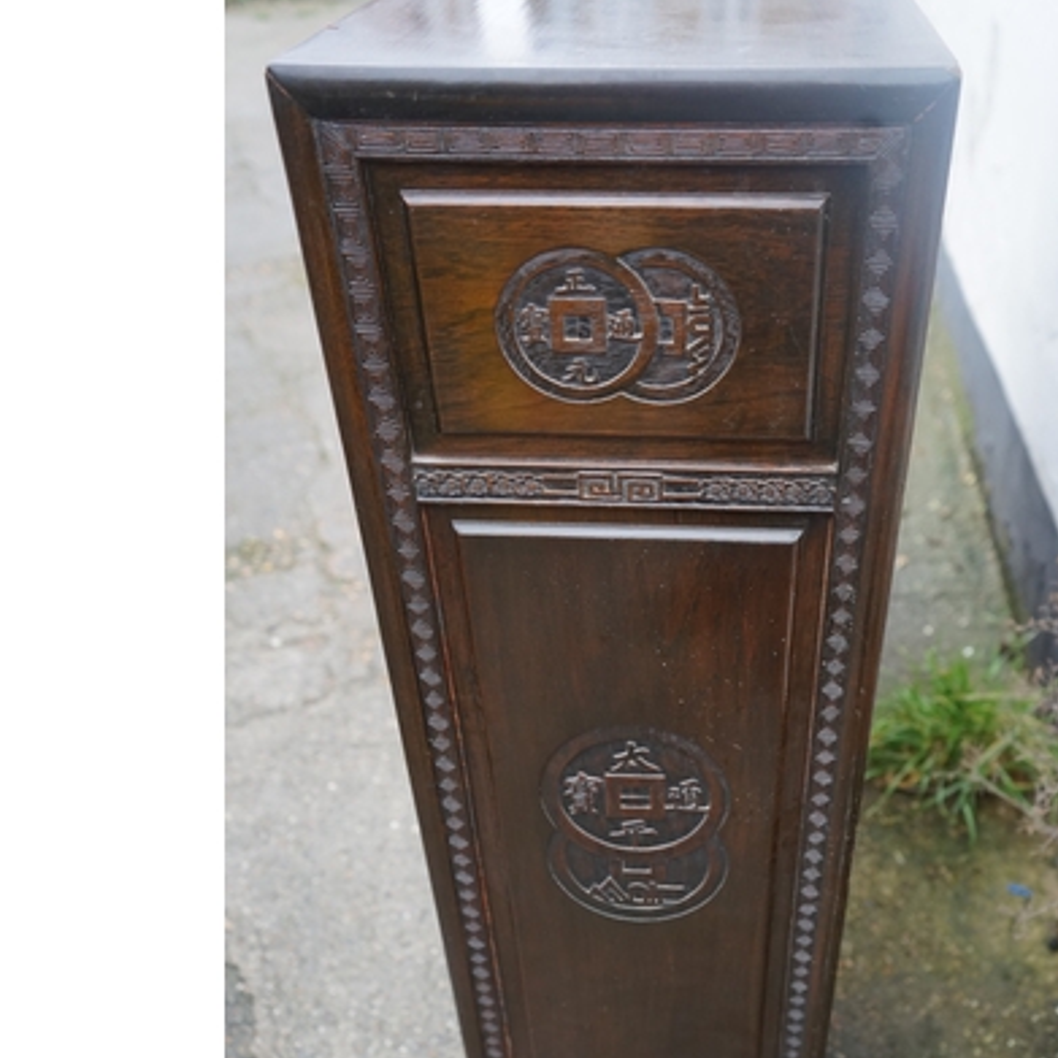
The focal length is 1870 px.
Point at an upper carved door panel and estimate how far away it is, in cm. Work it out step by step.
Location: (621, 315)
Edge pixels: (399, 309), (842, 315)
Apparent size = sqrt((842 - 399)^2 + (315 - 309)^2) = 443 px
Physical size: about 28.5 cm
Distance from the camera = focal length * physical size / apparent size = 1870 * 28.5 / 443 = 120.3 cm
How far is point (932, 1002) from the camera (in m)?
2.104
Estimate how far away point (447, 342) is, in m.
1.221
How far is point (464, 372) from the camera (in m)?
1.231
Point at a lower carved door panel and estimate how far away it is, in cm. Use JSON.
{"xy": [637, 810], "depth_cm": 143.9}
